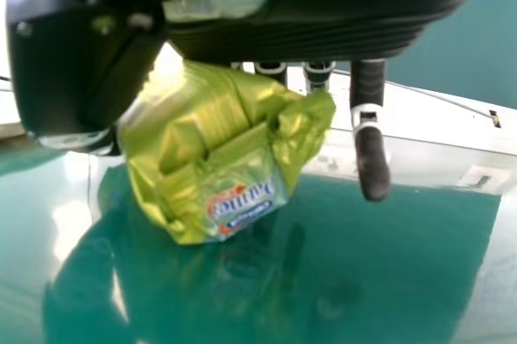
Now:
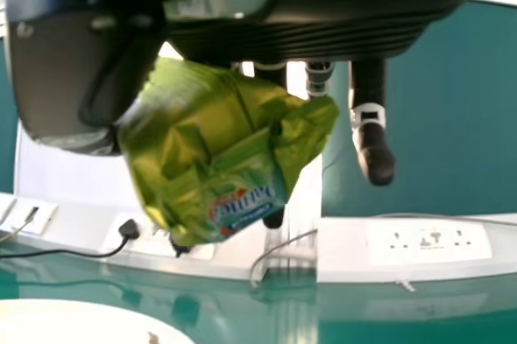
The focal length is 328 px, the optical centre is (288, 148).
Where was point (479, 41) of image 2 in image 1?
out of view
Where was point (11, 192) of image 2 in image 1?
out of view
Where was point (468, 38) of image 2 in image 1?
out of view
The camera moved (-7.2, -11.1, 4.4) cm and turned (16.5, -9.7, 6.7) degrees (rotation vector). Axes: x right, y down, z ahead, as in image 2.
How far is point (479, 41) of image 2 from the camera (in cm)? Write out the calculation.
Same point in image 1: out of view, so can't triangulate
Depth ~ 59.3 cm
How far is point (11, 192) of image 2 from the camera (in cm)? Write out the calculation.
Same point in image 1: out of view, so can't triangulate
Depth ~ 67.6 cm
